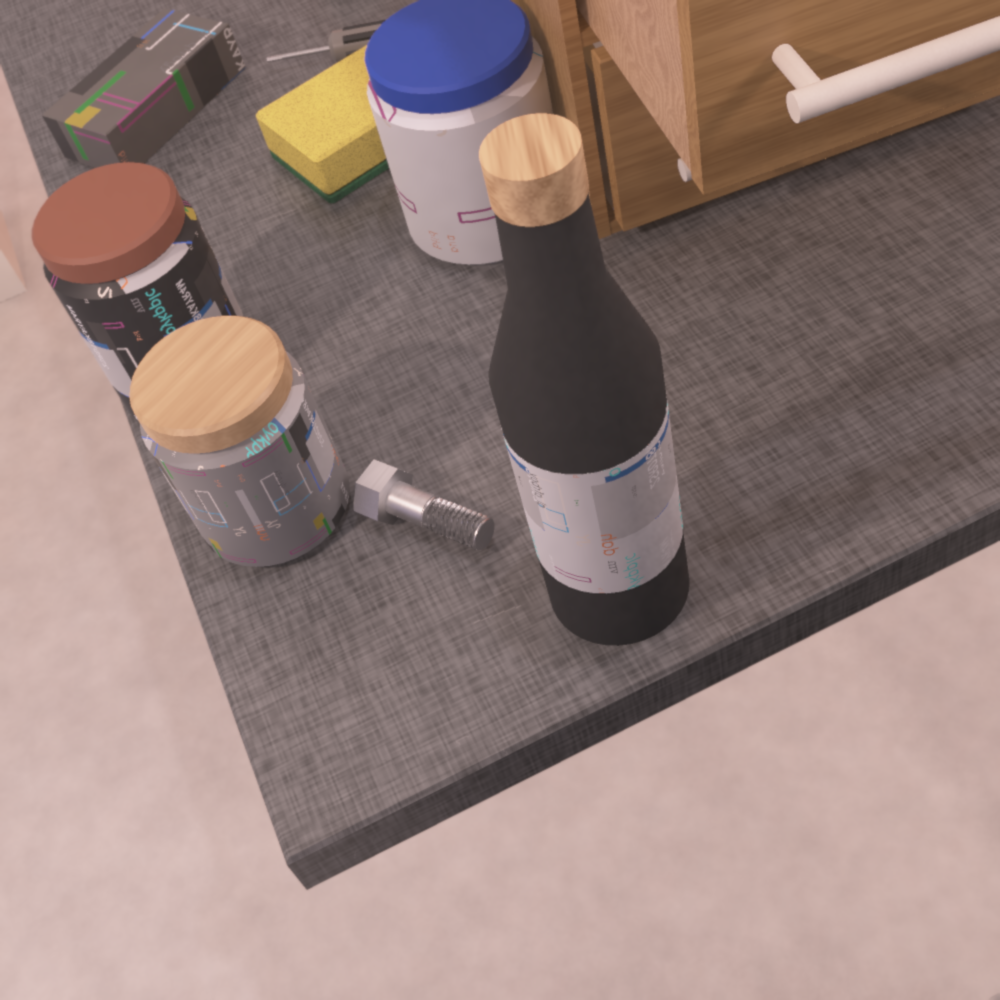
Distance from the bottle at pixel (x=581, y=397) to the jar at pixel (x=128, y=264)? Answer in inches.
9.9 inches or so.
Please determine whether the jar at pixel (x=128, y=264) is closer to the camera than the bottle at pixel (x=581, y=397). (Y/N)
N
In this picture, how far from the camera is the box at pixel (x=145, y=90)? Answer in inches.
Roughly 31.4 inches from the viewpoint.
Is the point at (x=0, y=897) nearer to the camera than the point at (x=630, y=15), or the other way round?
The point at (x=630, y=15) is nearer.
